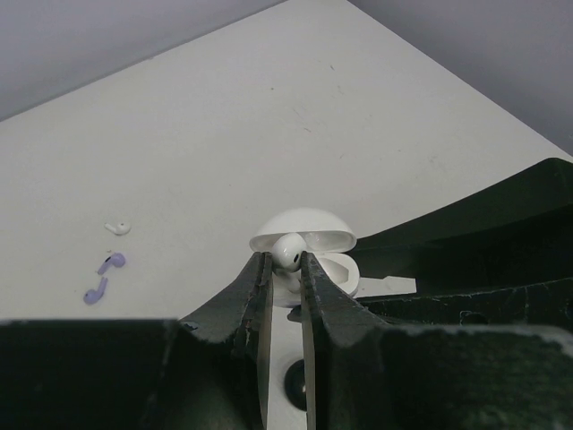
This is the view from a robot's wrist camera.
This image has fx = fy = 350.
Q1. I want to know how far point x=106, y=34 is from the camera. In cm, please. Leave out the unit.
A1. 54.7

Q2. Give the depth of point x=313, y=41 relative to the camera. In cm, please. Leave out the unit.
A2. 63.3

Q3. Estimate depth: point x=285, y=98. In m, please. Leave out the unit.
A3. 0.561

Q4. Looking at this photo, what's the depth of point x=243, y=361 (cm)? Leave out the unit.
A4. 6.2

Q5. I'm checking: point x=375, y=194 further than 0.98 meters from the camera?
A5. no

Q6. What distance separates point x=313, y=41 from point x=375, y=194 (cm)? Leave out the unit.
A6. 33.5

